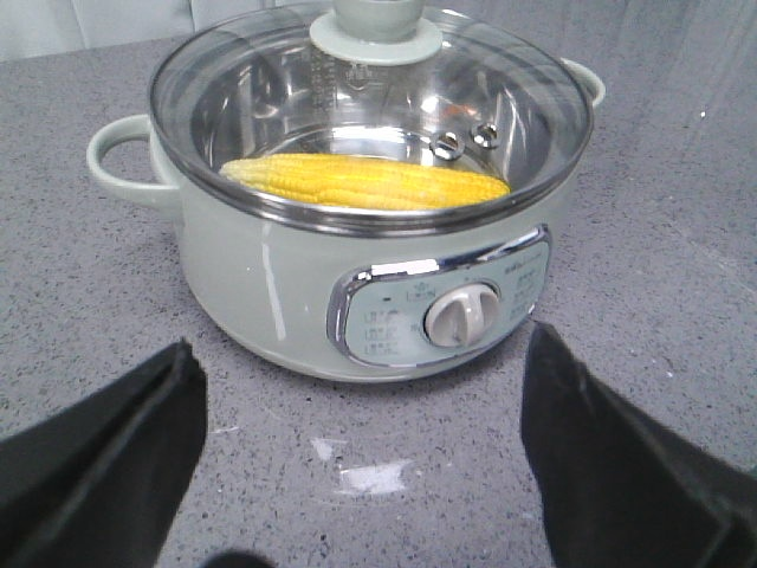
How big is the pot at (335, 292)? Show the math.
Actual size ≈ 23.7 cm
Opposite edges: (134, 115), (551, 247)
Apparent size = √((551 - 134)² + (247 - 115)²) = 437 px
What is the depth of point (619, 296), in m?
0.403
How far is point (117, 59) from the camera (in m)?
0.623
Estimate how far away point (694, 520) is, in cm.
6.8
